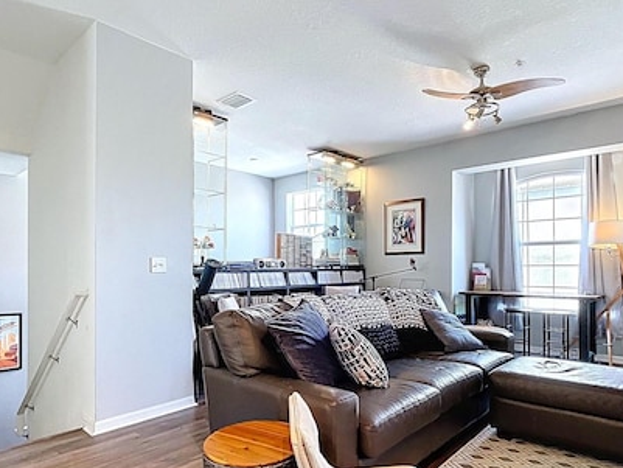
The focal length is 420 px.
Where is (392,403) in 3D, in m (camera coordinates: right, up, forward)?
(0.42, -0.88, 2.13)

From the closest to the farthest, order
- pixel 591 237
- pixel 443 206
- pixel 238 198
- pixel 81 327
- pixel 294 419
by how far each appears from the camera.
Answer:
pixel 294 419, pixel 81 327, pixel 591 237, pixel 443 206, pixel 238 198

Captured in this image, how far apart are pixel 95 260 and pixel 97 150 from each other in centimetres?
81

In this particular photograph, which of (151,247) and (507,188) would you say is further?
(507,188)

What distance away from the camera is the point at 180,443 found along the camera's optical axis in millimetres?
2809

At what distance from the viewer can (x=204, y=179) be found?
4.78m

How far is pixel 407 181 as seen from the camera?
6231 millimetres

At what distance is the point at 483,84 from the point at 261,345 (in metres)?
3.15

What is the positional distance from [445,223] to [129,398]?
435cm

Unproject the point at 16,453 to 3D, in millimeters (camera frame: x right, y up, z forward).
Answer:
(-1863, -1396, 2684)

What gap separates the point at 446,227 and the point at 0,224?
20.4 feet

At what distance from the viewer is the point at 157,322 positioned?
3.47 metres

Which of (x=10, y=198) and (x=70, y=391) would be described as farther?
(x=10, y=198)

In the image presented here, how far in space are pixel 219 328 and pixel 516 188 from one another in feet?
16.7

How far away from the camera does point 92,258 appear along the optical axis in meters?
3.17

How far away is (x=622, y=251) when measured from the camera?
16.4ft

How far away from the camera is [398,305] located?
3512mm

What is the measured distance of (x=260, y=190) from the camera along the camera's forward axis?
810 cm

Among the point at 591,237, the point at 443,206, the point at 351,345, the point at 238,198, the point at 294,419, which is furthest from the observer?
the point at 238,198

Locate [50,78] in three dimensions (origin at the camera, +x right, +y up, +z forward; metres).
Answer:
(-2.29, 1.35, 3.95)

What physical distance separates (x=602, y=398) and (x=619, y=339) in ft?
11.3

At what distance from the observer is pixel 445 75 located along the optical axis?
3867 mm

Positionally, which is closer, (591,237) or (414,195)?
(591,237)
